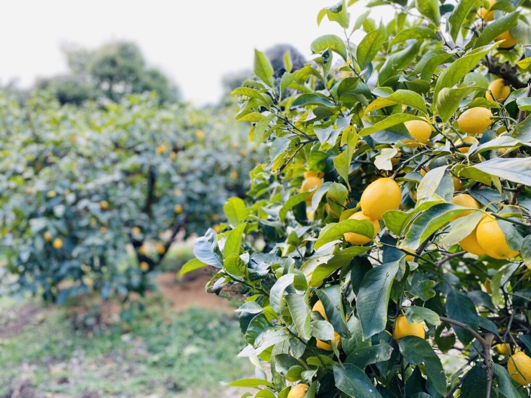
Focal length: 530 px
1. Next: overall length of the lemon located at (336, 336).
7.8 centimetres
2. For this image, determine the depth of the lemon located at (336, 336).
81.3 centimetres
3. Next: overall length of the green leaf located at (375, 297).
10.7 centimetres
